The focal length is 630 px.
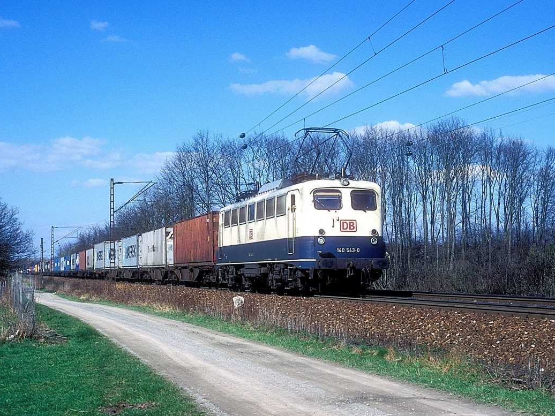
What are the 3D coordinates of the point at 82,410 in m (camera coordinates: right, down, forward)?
(-2.44, 2.54, 7.95)

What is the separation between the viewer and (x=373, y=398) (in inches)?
336

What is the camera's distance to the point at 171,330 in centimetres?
1796

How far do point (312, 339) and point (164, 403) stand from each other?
7338 millimetres

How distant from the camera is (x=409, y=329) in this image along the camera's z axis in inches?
542

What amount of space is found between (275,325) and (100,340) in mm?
4699

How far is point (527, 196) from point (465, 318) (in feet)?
173

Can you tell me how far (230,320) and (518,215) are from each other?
153 ft

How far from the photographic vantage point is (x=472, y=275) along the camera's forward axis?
105 feet

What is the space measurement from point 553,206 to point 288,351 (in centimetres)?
5480

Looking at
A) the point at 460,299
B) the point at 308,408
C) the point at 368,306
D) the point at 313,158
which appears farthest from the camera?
the point at 313,158

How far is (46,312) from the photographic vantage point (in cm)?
2399

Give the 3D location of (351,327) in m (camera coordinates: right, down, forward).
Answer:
(1.79, 2.90, 15.28)

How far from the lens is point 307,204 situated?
63.9ft

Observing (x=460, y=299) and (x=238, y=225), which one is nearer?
(x=460, y=299)

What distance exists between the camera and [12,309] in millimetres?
17910

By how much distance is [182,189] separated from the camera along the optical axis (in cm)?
6057

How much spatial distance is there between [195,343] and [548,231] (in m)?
44.1

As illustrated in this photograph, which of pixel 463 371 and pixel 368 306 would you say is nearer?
pixel 463 371

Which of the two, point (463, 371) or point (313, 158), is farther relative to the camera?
point (313, 158)

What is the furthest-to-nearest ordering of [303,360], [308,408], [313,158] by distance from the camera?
[313,158] > [303,360] > [308,408]

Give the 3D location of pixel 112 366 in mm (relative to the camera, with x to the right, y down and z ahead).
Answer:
(-2956, 2847, 11399)

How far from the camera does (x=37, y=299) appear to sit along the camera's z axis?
28.7 metres
